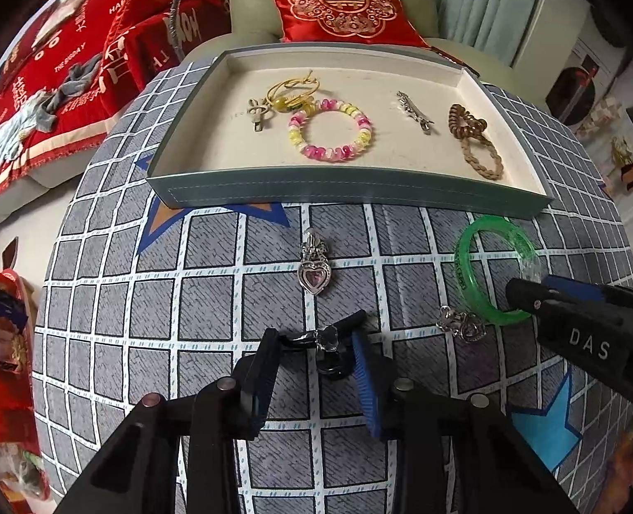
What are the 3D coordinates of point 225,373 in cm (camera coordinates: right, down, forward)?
(-4.8, 6.0, 11.7)

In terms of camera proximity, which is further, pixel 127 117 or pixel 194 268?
pixel 127 117

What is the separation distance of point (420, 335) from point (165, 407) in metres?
0.124

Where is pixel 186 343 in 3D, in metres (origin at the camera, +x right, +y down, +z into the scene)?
(-0.073, 0.047, 0.123)

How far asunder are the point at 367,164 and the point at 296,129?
6.0 centimetres

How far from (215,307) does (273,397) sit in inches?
2.27

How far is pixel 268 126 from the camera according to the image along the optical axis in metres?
0.184

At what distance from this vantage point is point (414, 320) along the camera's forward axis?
129 mm

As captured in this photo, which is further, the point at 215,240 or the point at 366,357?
the point at 215,240

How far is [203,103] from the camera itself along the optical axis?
0.600ft

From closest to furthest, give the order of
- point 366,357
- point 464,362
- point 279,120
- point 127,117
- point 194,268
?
1. point 366,357
2. point 464,362
3. point 194,268
4. point 279,120
5. point 127,117

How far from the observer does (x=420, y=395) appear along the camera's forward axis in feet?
0.228

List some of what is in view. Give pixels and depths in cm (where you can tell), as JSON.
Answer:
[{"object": "clear crystal", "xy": [328, 345]}, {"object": "pink stone", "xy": [314, 272], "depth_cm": 13.6}, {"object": "grey-green tray", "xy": [354, 192], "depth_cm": 14.6}, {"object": "green bangle", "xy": [466, 272]}, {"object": "pink-and-yellow bead bracelet", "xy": [334, 128]}]

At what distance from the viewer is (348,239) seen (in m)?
0.148

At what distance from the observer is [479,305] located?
0.123m

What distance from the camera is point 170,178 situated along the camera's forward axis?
0.126 metres

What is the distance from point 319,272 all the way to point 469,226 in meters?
0.104

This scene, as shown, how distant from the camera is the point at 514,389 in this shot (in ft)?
0.358
